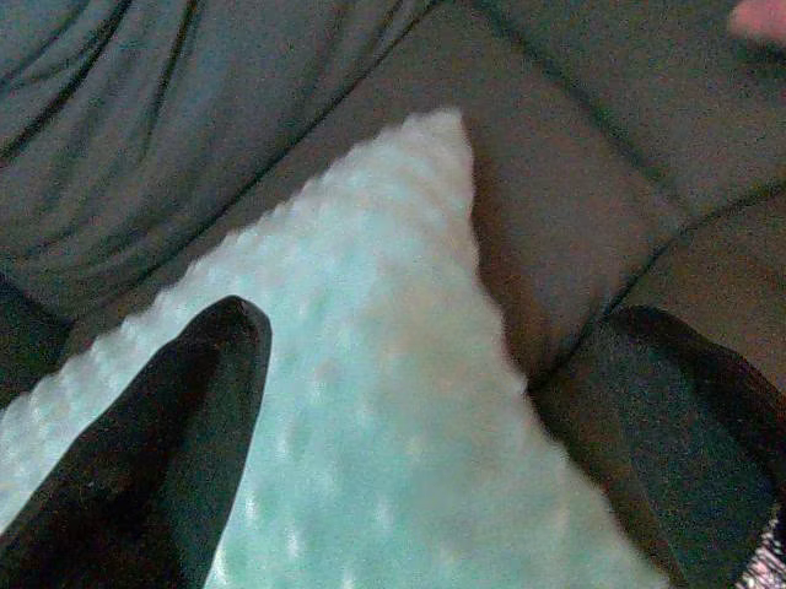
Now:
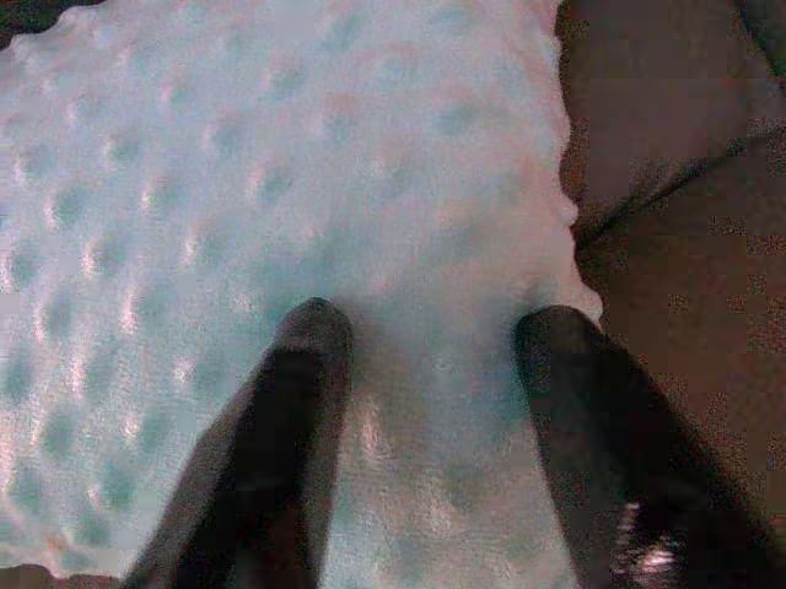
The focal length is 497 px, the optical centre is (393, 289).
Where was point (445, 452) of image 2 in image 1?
out of view
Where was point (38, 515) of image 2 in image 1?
out of view
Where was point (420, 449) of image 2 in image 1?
out of view
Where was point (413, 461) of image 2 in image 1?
out of view
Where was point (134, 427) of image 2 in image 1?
out of view
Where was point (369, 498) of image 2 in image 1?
out of view
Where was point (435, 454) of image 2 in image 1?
out of view
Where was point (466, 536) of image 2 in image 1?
out of view
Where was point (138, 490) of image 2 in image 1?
out of view
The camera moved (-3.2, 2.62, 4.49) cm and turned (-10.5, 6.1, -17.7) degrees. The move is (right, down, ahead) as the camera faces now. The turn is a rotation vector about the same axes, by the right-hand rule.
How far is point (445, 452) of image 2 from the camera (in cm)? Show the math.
Match in image 1: out of view, so can't triangulate
Estimated depth ≈ 10.0 cm
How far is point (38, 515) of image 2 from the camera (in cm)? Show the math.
Match in image 1: out of view, so can't triangulate
Estimated depth ≈ 11.0 cm
